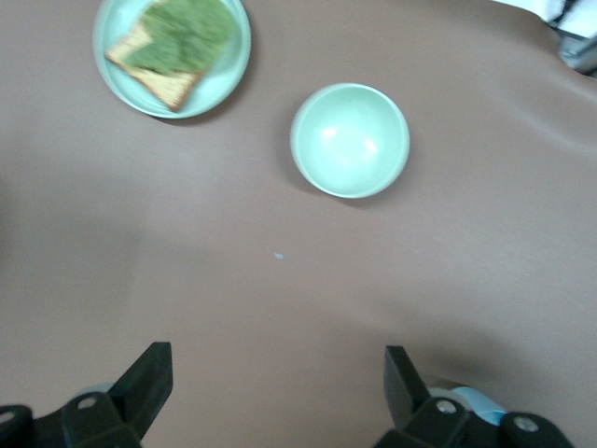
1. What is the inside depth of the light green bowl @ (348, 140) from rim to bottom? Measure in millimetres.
39 mm.
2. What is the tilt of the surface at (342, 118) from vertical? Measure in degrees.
61 deg.
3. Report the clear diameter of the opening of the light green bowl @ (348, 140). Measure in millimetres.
126 mm.
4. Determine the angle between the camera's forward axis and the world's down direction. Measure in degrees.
3 deg.
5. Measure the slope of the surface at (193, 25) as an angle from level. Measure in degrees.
7 deg.
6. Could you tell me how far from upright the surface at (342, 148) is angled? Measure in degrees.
89 deg.
